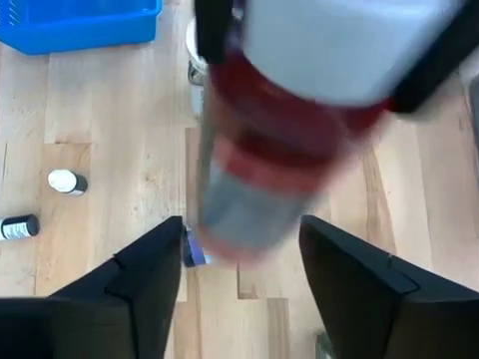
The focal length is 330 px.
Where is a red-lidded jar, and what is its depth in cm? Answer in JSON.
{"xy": [320, 53], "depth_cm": 4.2}
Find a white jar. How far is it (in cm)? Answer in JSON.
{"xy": [196, 69], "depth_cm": 21.7}
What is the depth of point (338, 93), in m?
0.046
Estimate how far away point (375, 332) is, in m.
0.067
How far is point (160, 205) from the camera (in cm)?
29.4
